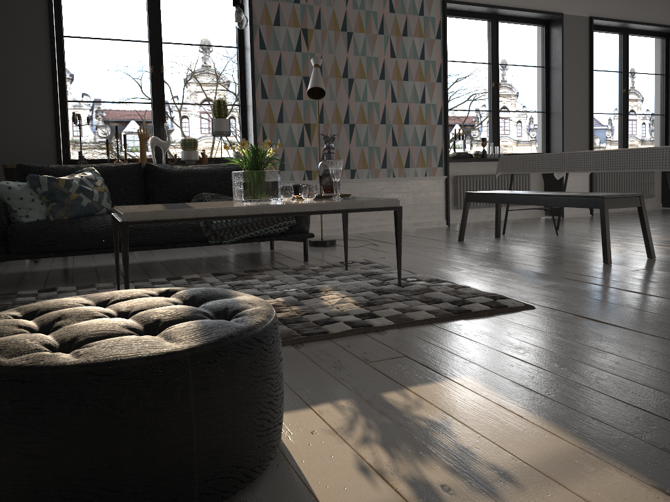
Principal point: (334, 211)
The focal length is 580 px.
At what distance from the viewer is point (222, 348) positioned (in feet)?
3.67

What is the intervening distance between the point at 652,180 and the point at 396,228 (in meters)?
6.92

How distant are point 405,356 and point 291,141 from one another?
4.20 m

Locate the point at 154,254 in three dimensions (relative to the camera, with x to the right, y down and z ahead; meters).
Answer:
(-1.56, 0.37, 5.02)

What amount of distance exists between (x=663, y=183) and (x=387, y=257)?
622cm

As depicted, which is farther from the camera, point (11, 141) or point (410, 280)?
point (11, 141)

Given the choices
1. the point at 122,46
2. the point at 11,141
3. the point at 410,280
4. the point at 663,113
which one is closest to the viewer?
the point at 410,280

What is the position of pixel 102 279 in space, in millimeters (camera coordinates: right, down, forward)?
(-1540, 450, 3834)

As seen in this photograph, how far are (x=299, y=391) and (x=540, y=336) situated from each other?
1037 mm

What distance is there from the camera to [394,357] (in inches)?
80.3

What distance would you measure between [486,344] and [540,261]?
83.6 inches

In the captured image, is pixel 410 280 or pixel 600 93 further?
pixel 600 93

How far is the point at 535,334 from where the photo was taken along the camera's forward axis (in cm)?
228

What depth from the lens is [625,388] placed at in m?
1.70

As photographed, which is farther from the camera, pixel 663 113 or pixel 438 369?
pixel 663 113

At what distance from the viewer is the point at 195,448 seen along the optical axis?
42.0 inches

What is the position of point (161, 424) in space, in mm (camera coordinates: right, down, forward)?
(-308, 379, 1030)

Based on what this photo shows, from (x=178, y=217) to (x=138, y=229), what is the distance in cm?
126

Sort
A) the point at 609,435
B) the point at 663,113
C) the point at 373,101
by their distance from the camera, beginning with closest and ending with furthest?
the point at 609,435 → the point at 373,101 → the point at 663,113

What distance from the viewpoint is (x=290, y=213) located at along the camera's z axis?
2908mm

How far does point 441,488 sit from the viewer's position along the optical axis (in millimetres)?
1188

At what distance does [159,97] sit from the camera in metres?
5.65

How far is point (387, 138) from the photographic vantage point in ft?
21.2
